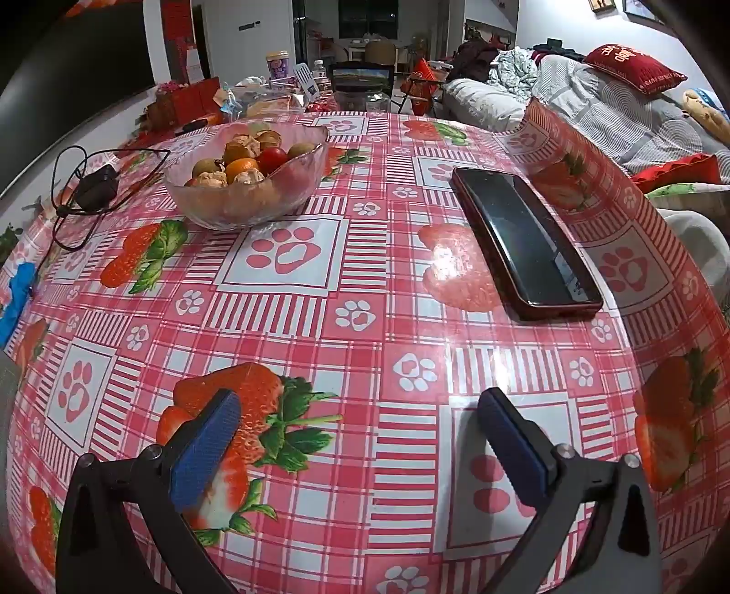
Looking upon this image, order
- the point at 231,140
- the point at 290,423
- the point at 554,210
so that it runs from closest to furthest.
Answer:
the point at 290,423, the point at 231,140, the point at 554,210

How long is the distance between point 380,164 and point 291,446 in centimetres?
23.7

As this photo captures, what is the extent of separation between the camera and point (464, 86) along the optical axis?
141.7cm

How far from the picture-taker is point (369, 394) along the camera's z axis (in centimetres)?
11.5

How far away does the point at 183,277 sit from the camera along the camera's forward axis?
15.5 centimetres

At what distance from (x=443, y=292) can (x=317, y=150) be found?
0.115 metres

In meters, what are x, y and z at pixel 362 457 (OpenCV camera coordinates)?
(0.001, 0.057, 0.100)

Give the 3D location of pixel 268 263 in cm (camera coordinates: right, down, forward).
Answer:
(-5.3, -2.9, 16.0)

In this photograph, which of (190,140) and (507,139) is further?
(190,140)

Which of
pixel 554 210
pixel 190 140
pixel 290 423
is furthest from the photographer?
pixel 190 140

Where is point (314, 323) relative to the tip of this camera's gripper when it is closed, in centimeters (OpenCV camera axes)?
(-2.1, -2.9, 0.5)

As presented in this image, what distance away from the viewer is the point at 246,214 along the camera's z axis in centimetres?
15.9

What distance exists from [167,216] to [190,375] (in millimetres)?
170

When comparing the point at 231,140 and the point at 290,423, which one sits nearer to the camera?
the point at 290,423

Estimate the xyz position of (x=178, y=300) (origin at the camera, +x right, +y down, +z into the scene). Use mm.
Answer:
(-109, -7, 145)

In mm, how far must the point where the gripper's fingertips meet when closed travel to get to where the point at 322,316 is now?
38

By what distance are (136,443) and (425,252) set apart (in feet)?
0.638

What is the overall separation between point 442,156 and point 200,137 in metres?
0.360

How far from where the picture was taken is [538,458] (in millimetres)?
60

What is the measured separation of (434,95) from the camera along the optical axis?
1646 millimetres

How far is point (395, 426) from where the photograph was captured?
10.7 cm

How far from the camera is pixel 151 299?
0.478 feet

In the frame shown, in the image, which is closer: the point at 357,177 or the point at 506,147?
the point at 357,177

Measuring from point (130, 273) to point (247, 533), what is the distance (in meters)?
0.192

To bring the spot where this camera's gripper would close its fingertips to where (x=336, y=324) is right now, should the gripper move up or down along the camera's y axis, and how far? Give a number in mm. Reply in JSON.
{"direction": "up", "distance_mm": 29}

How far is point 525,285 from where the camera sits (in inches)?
5.48

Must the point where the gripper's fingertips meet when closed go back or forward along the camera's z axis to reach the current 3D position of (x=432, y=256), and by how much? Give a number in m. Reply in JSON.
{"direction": "forward", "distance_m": 0.033}
